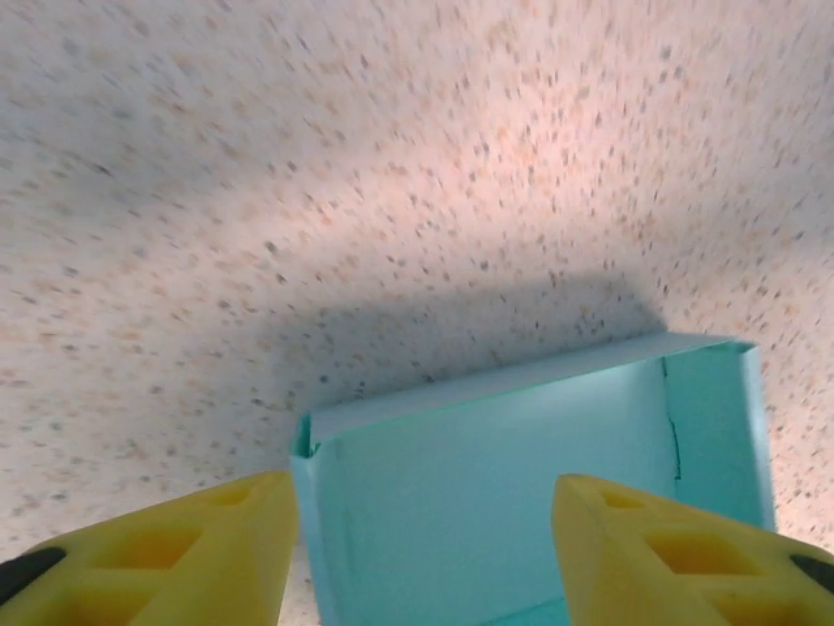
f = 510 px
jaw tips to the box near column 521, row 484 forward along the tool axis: 3.3 in
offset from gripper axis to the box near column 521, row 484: Right: 1.5 in / down: 3.2 in
